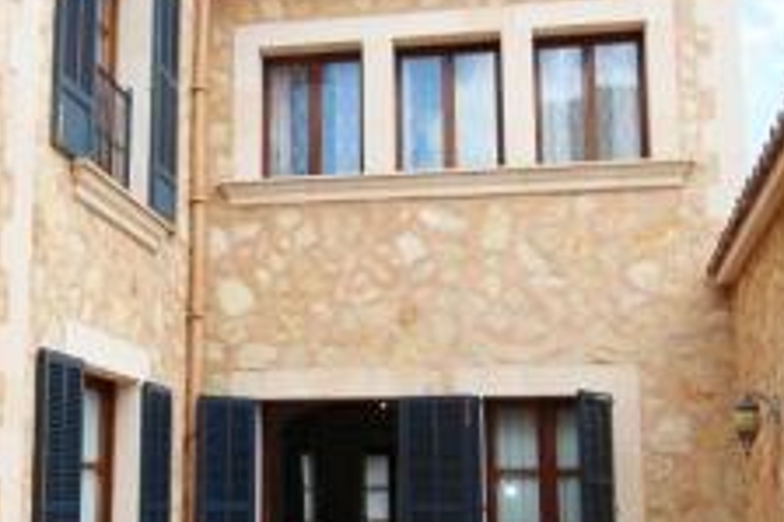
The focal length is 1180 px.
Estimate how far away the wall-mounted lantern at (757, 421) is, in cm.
677.7
